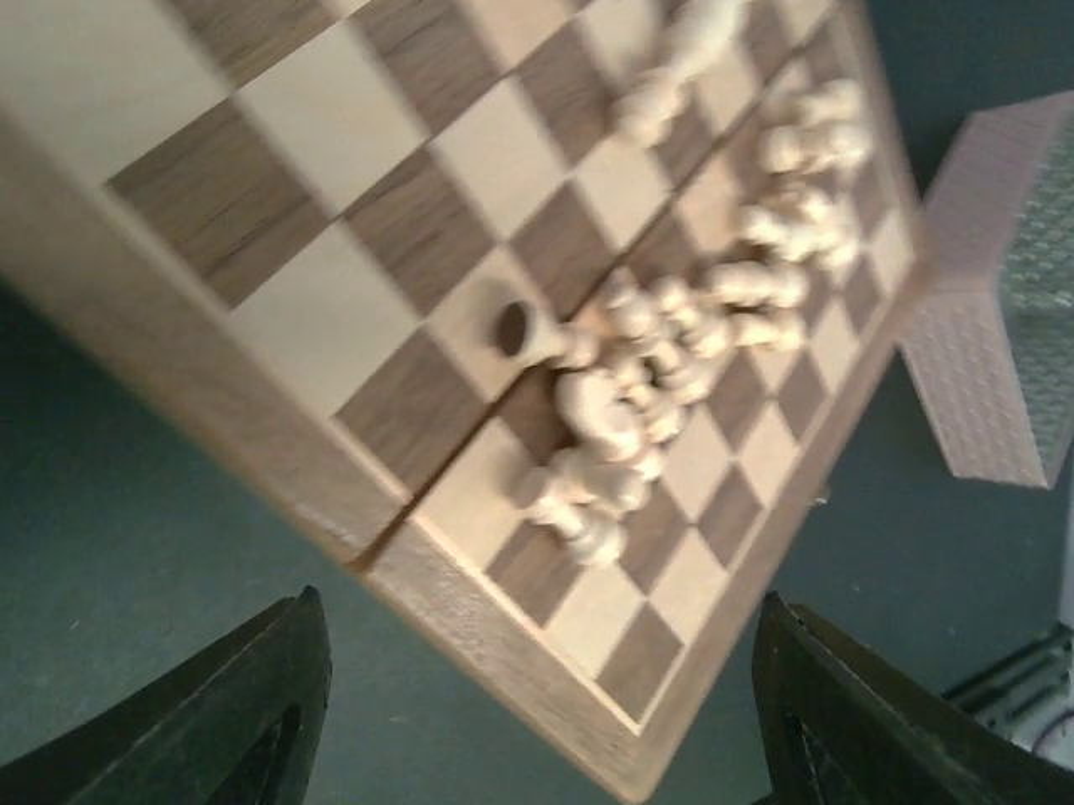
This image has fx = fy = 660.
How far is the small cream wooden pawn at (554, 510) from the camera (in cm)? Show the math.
Real size: about 3.4 cm
Edges: (519, 483), (618, 558)
Apparent size = sqrt((618 - 519)^2 + (558 - 483)^2) = 124 px
Depth = focal length * real size / apparent size = 660 * 3.4 / 124 = 18.1 cm
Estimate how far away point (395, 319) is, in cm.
15.1
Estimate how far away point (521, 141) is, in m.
0.17
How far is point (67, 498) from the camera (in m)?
0.13
